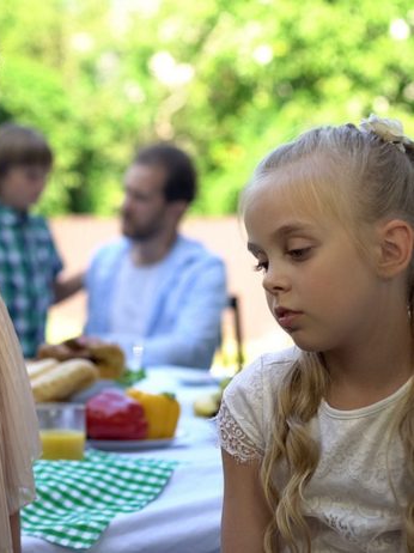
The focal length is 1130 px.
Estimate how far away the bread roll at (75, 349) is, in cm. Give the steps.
Edge pixels: (41, 346), (124, 371)
Real span ≈ 24.9 cm
Apparent span = √((124 - 41)² + (371 - 346)²) = 87 px
Depth = focal length × real span / apparent span = 1130 × 24.9 / 87 = 323.4 cm
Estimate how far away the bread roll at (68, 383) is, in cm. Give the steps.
Edge pixels: (34, 398), (93, 363)
Real span ≈ 17.7 cm
Apparent span = √((93 - 34)² + (398 - 363)²) = 69 px
Depth = focal length × real span / apparent span = 1130 × 17.7 / 69 = 289.9 cm
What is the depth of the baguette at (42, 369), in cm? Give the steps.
Edge pixels: (28, 376), (58, 361)
Real span ≈ 9.0 cm
Apparent span = √((58 - 28)² + (376 - 361)²) = 34 px
Depth = focal length × real span / apparent span = 1130 × 9.0 / 34 = 299.1 cm
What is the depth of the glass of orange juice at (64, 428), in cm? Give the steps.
Edge pixels: (61, 403), (61, 459)
Real span ≈ 12.4 cm
Apparent span = 459 - 403 = 56 px
Depth = focal length × real span / apparent span = 1130 × 12.4 / 56 = 250.2 cm
